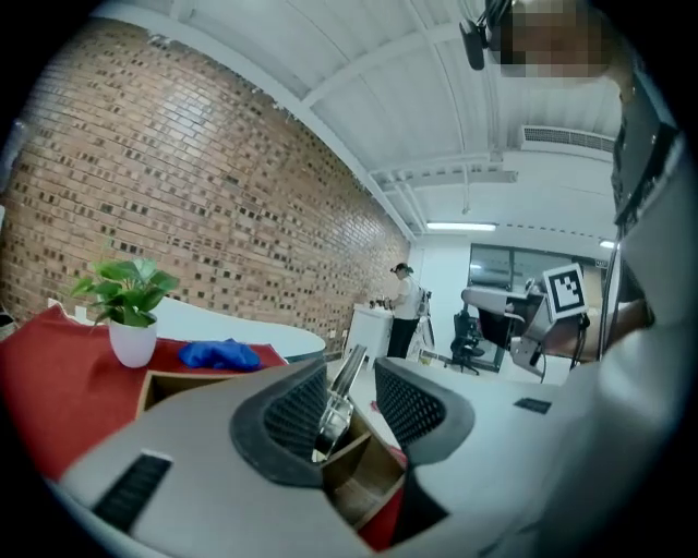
Estimate the distance from the camera to the surface at column 307, row 302. Give it in m. Answer in JSON.
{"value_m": 1.85}
What's the straight distance from the surface at column 207, row 228 over to the surface at column 307, row 302 in m? Answer in JSON.
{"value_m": 1.23}
Estimate how far from the lens the surface at column 327, row 261 is. Give it in m. Answer in JSON.
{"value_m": 2.03}
